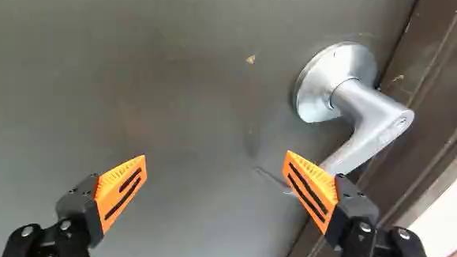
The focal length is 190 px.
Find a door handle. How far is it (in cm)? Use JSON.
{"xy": [335, 88], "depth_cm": 17.5}
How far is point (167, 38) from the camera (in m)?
0.140
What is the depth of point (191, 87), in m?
0.164
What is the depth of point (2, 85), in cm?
13.3
